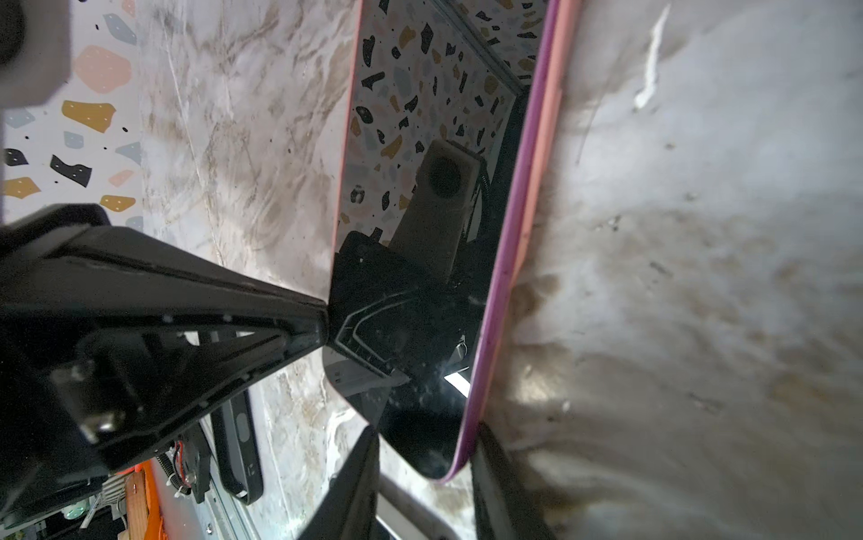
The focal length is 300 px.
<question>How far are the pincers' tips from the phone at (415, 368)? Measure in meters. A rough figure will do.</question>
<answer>0.02 meters.</answer>
